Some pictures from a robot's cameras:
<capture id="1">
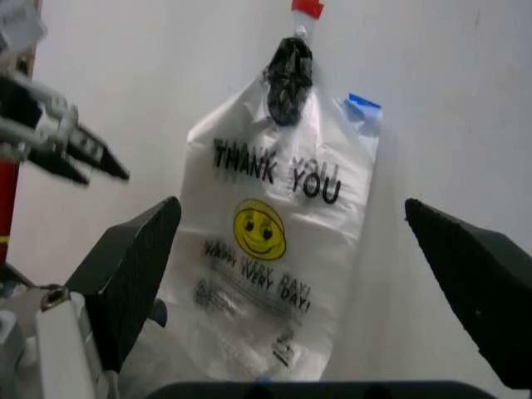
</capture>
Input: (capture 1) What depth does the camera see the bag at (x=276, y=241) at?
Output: about 0.437 metres
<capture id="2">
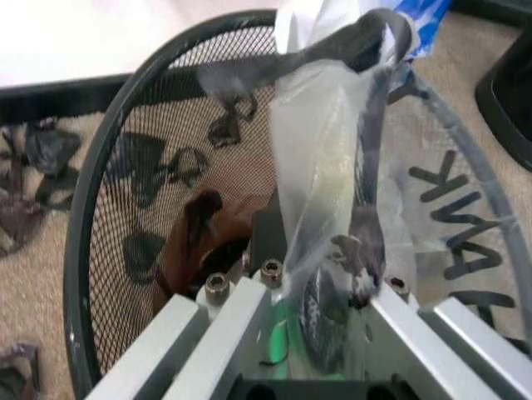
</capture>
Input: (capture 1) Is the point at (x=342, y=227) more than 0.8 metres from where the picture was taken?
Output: no
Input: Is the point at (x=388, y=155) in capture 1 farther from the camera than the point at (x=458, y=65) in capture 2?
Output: no
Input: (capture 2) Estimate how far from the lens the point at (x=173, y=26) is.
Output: about 0.376 metres
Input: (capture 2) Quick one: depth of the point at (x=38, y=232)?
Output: about 0.342 metres
